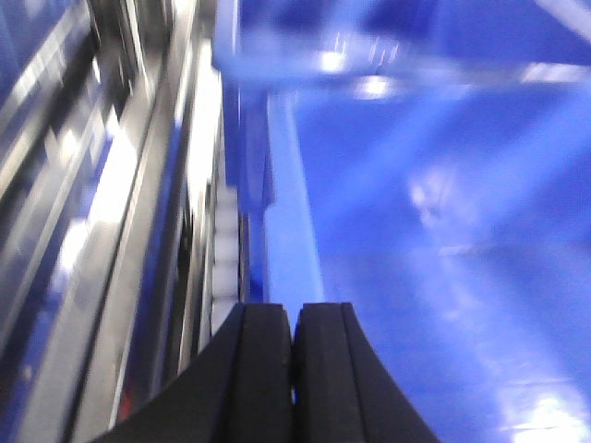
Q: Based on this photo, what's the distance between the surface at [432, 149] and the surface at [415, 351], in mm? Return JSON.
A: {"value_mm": 155}
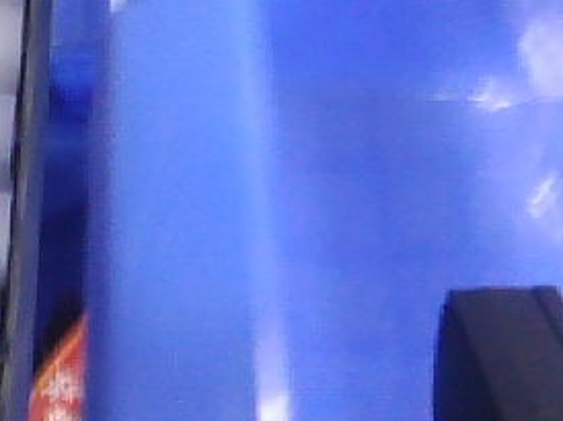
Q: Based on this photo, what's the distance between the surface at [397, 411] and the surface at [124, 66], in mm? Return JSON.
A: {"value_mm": 202}
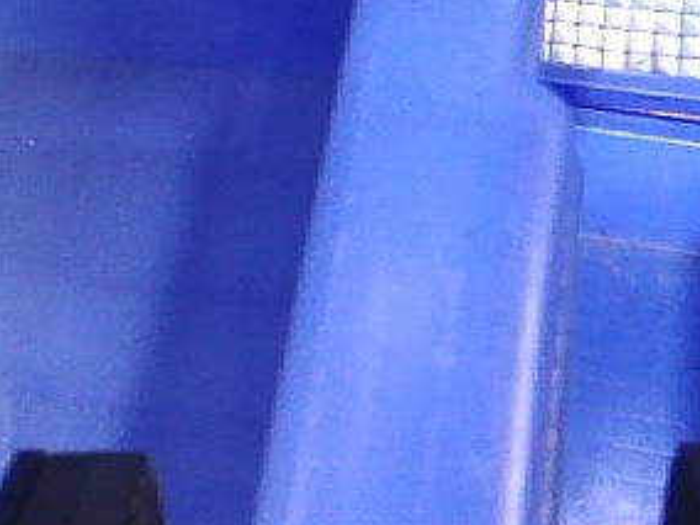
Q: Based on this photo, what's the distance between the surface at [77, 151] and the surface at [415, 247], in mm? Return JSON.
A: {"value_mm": 197}
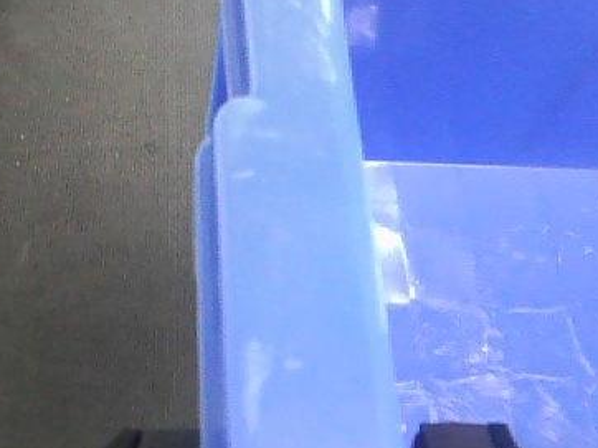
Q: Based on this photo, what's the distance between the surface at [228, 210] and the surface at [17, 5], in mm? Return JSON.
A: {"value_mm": 641}
